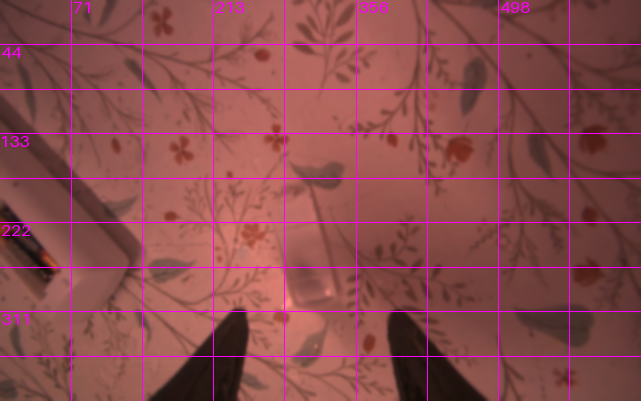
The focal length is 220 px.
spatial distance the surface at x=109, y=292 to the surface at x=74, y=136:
8.9 cm.
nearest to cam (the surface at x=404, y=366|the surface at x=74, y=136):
The surface at x=404, y=366.
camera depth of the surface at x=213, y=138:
12.0 cm.
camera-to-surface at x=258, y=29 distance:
11.0 cm.
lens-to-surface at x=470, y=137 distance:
10.2 cm.
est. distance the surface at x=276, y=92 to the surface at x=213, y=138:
4.1 cm.
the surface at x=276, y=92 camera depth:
11.3 cm.
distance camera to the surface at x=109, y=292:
13.1 cm.
